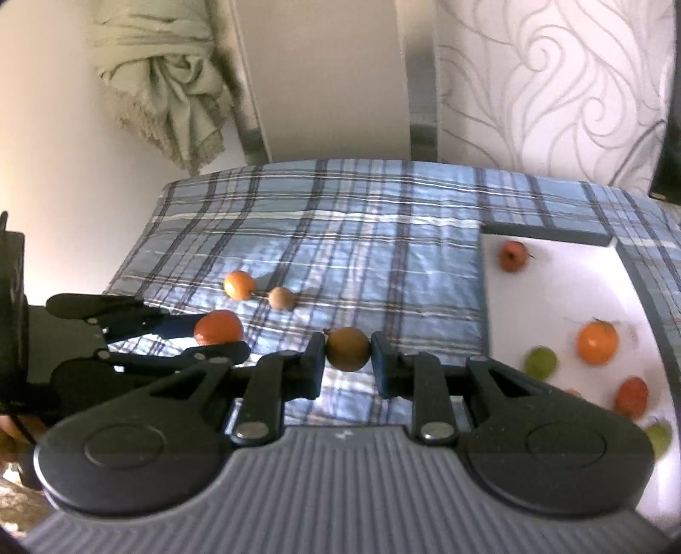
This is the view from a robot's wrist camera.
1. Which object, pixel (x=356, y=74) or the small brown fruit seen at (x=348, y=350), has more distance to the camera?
pixel (x=356, y=74)
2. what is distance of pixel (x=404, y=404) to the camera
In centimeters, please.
roughly 21.7 cm
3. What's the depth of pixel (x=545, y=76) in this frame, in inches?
roughly 16.1 in
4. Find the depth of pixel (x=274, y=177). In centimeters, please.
roughly 47.5 cm
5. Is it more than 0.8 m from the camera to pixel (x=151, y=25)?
nope
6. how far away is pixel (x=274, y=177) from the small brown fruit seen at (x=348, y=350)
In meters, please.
roughly 0.400 m
